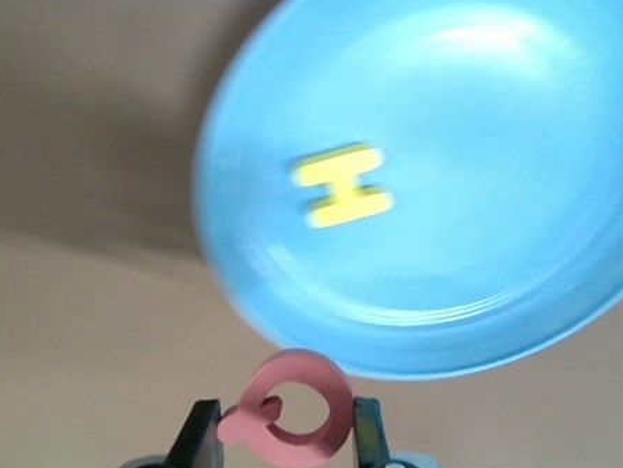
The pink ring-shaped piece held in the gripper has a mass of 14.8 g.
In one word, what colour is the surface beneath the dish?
Beige
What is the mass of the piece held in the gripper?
14.8 g
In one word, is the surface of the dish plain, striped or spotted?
Plain
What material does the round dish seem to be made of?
Shiny plastic
Camera-to-spot at x=384, y=127 range? Give it in centimeters. Format: JSON
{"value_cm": 20.5}
